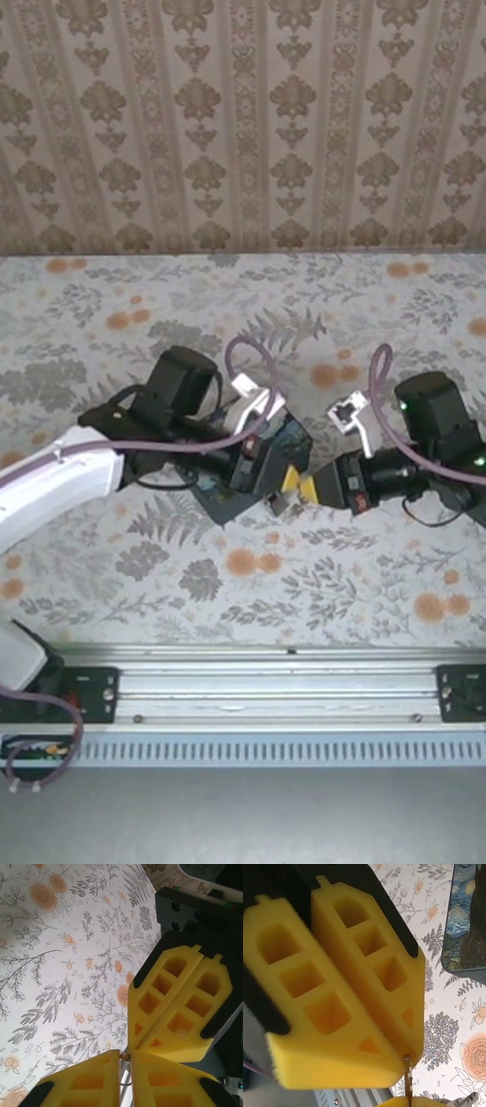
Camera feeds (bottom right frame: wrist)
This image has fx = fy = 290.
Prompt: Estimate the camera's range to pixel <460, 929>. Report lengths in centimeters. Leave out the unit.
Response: 21

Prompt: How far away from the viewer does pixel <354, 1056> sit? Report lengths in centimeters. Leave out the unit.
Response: 7

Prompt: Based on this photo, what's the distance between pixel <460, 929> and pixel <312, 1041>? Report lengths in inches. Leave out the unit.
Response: 7

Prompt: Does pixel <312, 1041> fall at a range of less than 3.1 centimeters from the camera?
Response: No

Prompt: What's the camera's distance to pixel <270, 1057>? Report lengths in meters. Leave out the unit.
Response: 0.07

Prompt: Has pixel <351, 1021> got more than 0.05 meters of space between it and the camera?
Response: Yes

